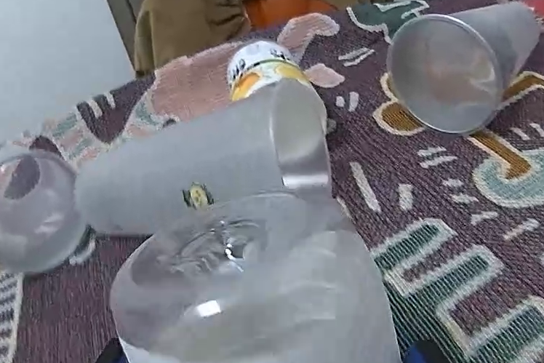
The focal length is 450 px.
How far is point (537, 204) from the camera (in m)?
0.226
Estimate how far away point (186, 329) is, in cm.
8.7
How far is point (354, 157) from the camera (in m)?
0.302
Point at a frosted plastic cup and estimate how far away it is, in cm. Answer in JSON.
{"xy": [263, 143], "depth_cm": 20.0}
